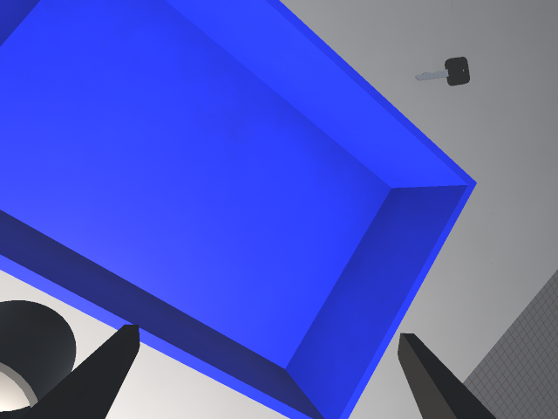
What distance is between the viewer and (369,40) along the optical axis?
289mm

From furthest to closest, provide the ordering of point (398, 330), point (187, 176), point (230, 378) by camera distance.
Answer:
point (398, 330), point (187, 176), point (230, 378)

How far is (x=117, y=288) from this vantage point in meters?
0.204

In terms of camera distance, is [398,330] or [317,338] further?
[398,330]

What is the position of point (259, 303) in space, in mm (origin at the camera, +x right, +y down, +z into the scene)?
(-14, 66, 263)

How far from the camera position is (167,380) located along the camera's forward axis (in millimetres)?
247

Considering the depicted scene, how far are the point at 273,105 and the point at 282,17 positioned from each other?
3.18 inches

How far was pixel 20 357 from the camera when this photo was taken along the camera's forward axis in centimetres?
16.0

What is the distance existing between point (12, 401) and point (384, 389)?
25.7cm

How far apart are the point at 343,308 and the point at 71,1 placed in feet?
0.835

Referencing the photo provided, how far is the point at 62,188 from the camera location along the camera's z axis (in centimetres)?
22.1

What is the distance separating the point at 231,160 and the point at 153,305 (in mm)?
105

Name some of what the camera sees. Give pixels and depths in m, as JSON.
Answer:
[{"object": "bin", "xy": [217, 189], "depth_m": 0.251}, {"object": "key", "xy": [451, 72], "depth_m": 0.313}]

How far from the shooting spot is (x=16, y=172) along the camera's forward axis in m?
0.213

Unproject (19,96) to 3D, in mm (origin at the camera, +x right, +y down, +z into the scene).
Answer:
(-147, -64, 212)

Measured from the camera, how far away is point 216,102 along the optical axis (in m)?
0.249

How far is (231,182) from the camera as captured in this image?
254 millimetres

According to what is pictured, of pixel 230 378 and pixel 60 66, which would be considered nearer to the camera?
pixel 230 378
